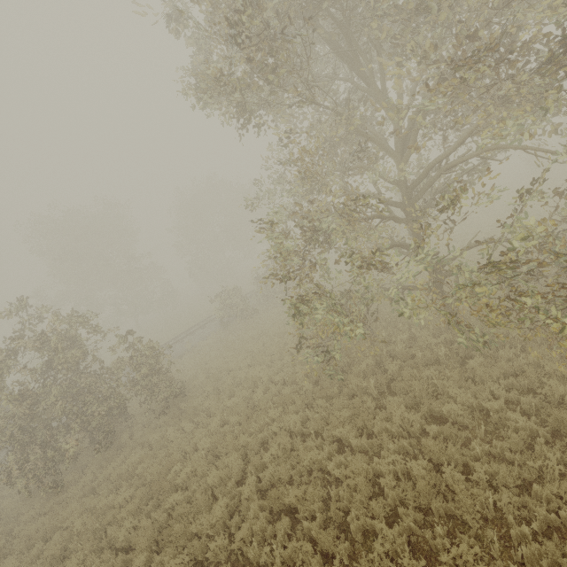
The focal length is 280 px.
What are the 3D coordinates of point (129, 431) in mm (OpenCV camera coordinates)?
(-7548, 7244, 13922)

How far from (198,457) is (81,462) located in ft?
25.4

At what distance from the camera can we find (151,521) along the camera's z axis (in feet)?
25.9

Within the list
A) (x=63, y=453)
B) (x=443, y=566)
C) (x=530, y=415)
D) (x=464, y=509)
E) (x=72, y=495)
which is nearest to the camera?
(x=443, y=566)

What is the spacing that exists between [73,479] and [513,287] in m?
16.3

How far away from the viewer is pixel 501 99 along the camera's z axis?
641 cm

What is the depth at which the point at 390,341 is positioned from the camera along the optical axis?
37.7 ft

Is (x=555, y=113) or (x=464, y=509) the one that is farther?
(x=555, y=113)

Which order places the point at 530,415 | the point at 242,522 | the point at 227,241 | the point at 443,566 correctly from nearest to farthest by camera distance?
the point at 443,566
the point at 530,415
the point at 242,522
the point at 227,241

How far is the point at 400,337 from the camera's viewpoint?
1073 centimetres

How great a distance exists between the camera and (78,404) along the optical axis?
12.5 m

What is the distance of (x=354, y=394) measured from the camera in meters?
9.77

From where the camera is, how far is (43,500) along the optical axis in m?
11.3

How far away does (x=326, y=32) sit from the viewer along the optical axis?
7.96m

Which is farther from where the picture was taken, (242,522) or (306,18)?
(242,522)

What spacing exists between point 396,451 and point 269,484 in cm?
350

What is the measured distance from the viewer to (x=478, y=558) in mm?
4816

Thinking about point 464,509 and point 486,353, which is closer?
point 464,509

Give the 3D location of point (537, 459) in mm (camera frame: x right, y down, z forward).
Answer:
(4809, 3332, 5371)

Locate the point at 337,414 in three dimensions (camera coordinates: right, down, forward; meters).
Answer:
(1.66, 3.98, 8.63)

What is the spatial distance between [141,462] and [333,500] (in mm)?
7795

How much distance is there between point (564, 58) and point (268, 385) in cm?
1225
